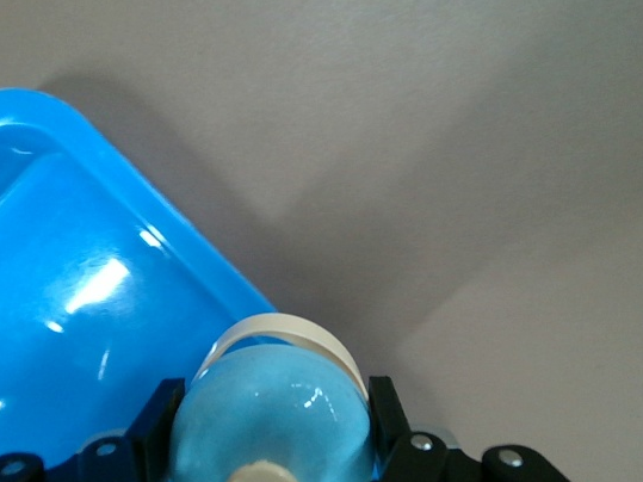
Input: What distance separates the blue bell seen at <279, 424> from the camera, in cm? Digits only.
Output: 11.9
Input: What is the distance between the camera and the spot at pixel <76, 18>, in cm? Digits only.
Output: 19.6
Input: Give the depth of the spot at pixel <562, 121> relative to the camera. Measure in cm. Digits only.
Output: 21.4
Input: the depth at the spot at pixel <541, 72>, in cm? Digits only.
Output: 21.0
Input: Please verify whether the lens is less than 40cm from the spot at pixel <592, 179>.
Output: yes
Input: Guess how far the spot at pixel <205, 333> is from the lens. Measure in cm. Digits only.
Output: 22.2
Input: Depth estimate for the spot at pixel <544, 338>, please. Measure in cm. Digits only.
Output: 23.5
Input: How far from the camera would you say the spot at pixel <409, 280> is, in cm? Digits only.
Output: 22.6
